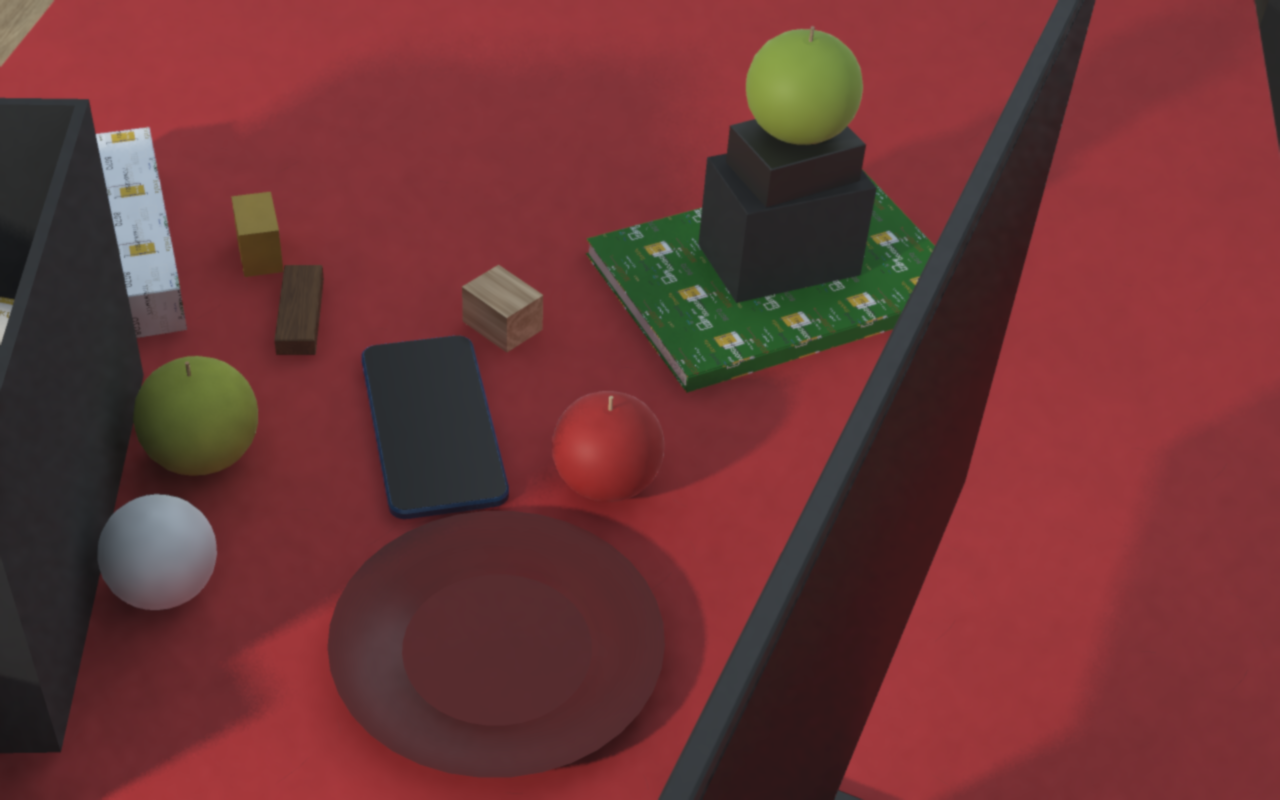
> Teleop here, how wide is the phone at [433, 427] so I can set the jaws, in cm?
7.6 cm
> I'm curious how wide the block at [502, 308] is. Answer in cm.
5.9 cm
> Tell me the distance from the viewpoint to the block at [502, 308]. Answer in cm.
117.3 cm
> distance camera the box at [142, 231]
Answer in cm.
120.1 cm
